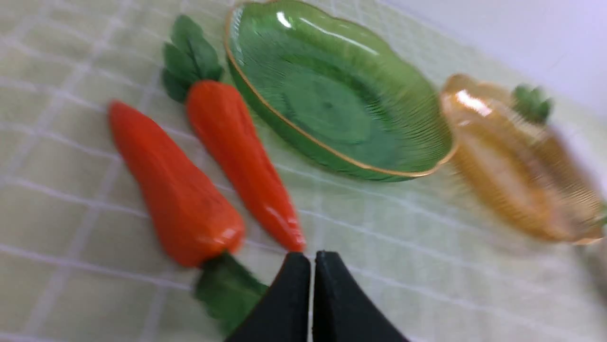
Which one is deeper in the image, the plates located at (x=341, y=94) or the carrots located at (x=173, y=190)? Answer: The plates.
Guess how far pixel (x=183, y=62) is from the lens. (Unit: cm) Answer: 30.5 cm.
Estimate the camera's range to pixel (x=330, y=77). (Unit: cm) Answer: 46.6 cm.
Estimate how far from the lens pixel (x=93, y=211) is. (Unit: cm) Answer: 23.0 cm.
Is the gap between the camera and pixel (x=41, y=219) smaller than 31 cm? (yes/no) Answer: Yes.
Which sits further from the lens, pixel (x=538, y=43) or pixel (x=416, y=259)? Answer: Pixel (x=538, y=43).
what is distance of pixel (x=419, y=310) to the camera
(Unit: cm) Answer: 31.0 cm.
What distance is there between the carrots located at (x=173, y=190) and the plates located at (x=341, y=94) (cm)? Answer: 26.8 cm.
